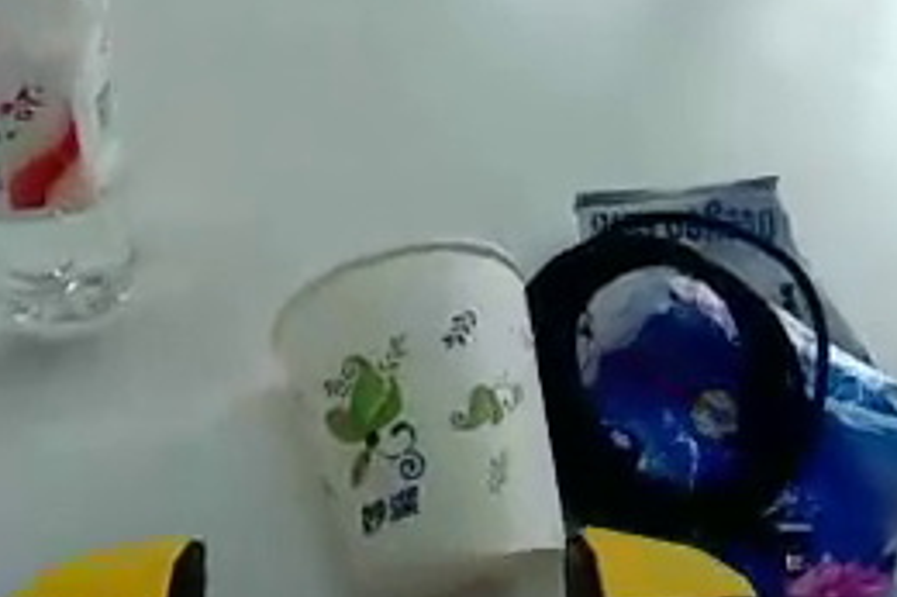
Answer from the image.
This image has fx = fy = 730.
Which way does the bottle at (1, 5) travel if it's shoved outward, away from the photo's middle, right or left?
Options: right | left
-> left
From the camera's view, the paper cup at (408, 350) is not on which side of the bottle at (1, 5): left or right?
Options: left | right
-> left
